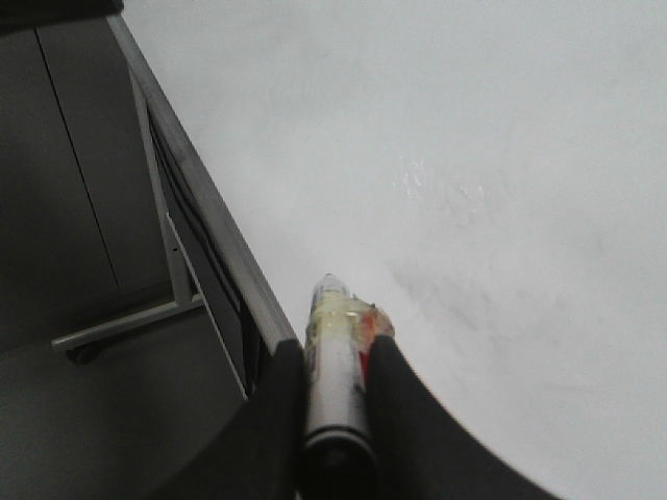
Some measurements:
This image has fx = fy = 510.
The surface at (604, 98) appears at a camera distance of 23.1 cm.
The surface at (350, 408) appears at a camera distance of 9.3 cm.
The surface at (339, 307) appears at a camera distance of 13.0 cm.
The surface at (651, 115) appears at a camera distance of 21.8 cm.
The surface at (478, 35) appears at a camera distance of 27.9 cm.
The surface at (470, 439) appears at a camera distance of 7.5 cm.
